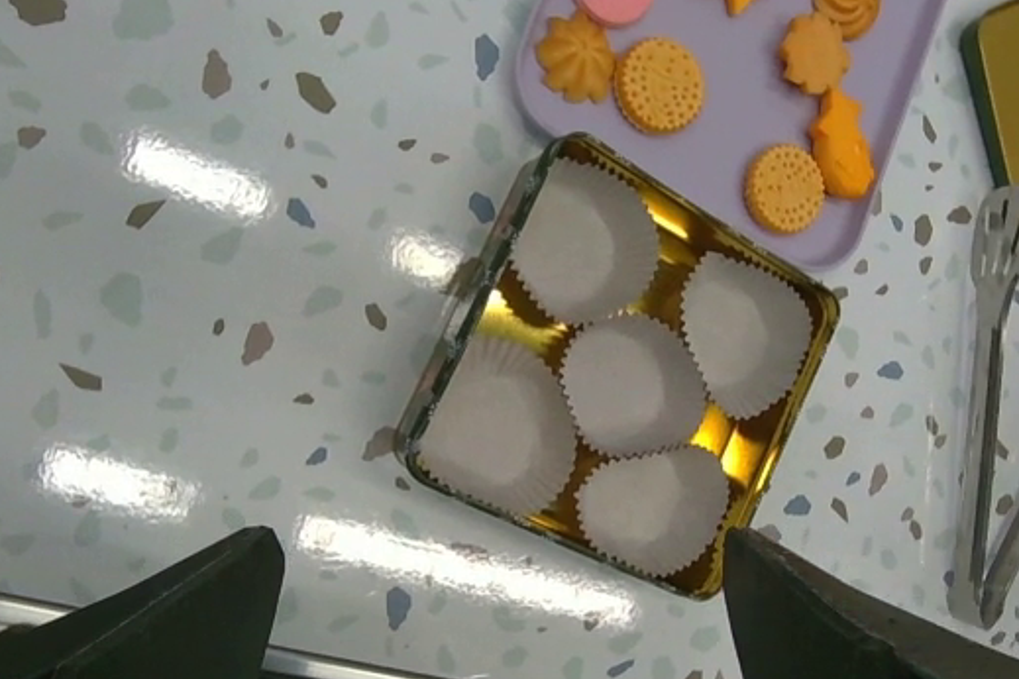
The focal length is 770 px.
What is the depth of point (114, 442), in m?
0.334
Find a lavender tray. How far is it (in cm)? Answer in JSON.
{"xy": [911, 53], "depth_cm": 44.6}
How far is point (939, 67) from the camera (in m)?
0.461
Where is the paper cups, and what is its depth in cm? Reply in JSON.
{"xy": [631, 383], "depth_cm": 37.9}
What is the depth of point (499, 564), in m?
0.394
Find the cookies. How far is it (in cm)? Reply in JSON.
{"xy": [656, 79], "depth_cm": 38.9}
